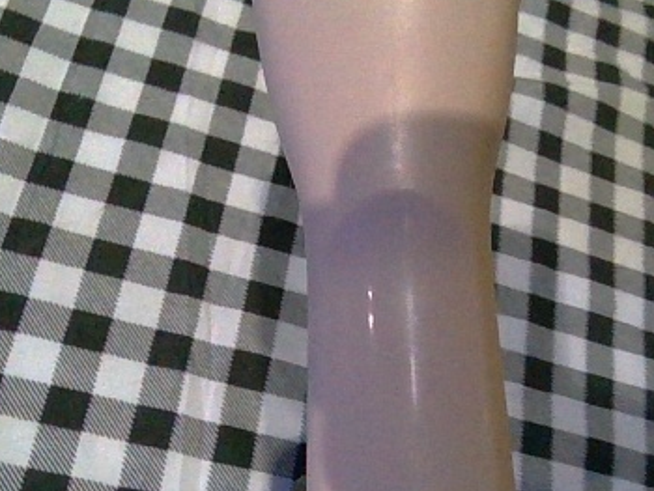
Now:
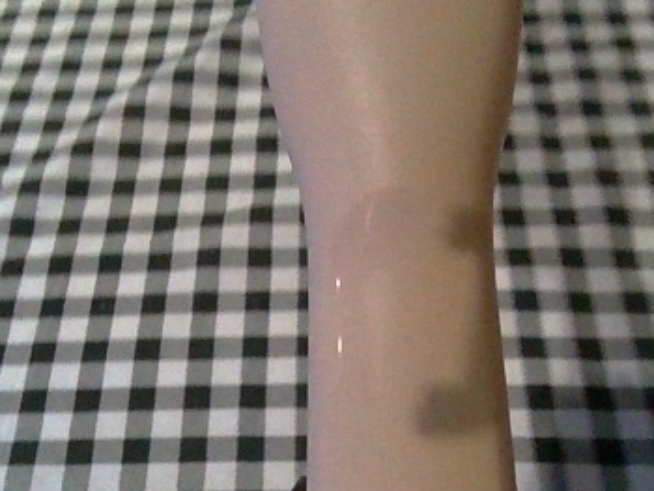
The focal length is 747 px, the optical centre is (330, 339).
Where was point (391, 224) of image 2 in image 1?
moved
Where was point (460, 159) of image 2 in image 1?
moved
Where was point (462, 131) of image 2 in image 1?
moved
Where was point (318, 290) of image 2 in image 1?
moved
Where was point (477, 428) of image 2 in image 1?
moved
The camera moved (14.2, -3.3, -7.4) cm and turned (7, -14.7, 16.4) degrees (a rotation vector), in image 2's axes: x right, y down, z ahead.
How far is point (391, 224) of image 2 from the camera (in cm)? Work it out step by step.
Match in image 1: it moved, so can't triangulate
Depth by eye ~ 8.5 cm
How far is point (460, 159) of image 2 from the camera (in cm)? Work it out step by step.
Match in image 1: it moved, so can't triangulate
Depth by eye ~ 8.8 cm
